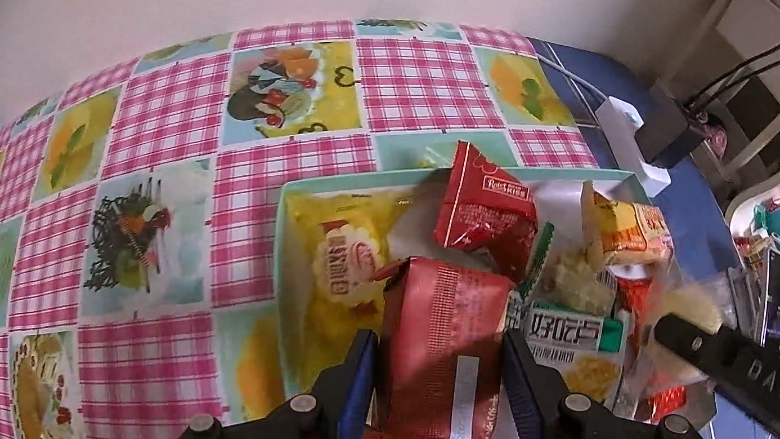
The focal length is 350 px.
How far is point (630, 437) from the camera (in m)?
0.063
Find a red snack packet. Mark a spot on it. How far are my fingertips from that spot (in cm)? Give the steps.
Where the fingertips would meet: pixel (435, 338), depth ~ 13.1 cm
Red snack packet: pixel (488, 209), depth ~ 19.5 cm
Forward = object depth - fingertip depth = 19.5 - 13.1 = 6.4 cm
Right of the fingertips ~ 3.0 cm
Down from the fingertips ~ -5.7 cm
Straight-line distance = sqrt(forward**2 + right**2 + down**2) = sqrt(6.4**2 + 3.0**2 + (-5.7)**2) = 9.1 cm
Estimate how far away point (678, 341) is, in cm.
13.7
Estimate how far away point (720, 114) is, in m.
0.570
